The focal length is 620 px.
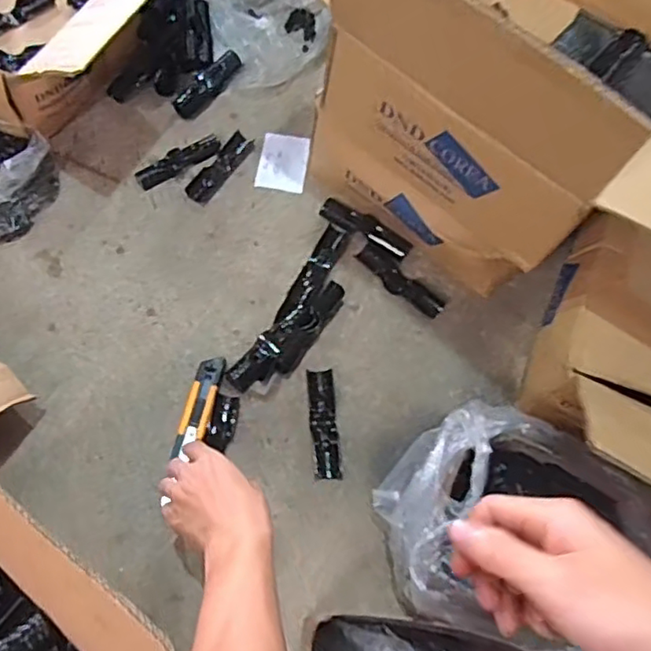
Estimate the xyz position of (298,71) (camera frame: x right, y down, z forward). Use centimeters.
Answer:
(-4.4, -38.4, 95.7)

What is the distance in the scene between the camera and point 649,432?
58.0 cm

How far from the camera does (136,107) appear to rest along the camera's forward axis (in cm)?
89.4

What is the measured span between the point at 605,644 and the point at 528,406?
44.0 cm

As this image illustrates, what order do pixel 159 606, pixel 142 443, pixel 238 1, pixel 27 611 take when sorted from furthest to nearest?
pixel 238 1 → pixel 142 443 → pixel 159 606 → pixel 27 611

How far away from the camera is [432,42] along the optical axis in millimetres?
561

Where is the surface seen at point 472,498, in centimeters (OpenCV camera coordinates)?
(13.3, 16.0, 58.8)

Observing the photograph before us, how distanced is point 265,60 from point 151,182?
260mm

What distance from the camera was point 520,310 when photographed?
2.668 ft

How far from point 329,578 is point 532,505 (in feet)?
1.16

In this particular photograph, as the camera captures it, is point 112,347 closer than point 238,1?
Yes

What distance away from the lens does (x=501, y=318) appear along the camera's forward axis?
2.663 ft

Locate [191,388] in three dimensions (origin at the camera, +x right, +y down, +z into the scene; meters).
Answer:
(-0.161, 0.075, 0.727)

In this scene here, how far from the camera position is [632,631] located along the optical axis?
310 mm

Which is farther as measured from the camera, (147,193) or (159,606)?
(147,193)

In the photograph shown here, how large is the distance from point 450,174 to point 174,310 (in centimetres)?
36.3

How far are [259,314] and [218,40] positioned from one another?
1.509 ft

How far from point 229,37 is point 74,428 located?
62.9cm

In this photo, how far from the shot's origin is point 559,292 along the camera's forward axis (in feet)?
2.46

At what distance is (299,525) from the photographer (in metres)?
0.68

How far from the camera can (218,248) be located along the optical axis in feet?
2.68

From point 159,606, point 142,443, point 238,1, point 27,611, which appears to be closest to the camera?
point 27,611

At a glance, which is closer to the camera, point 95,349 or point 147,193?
point 95,349
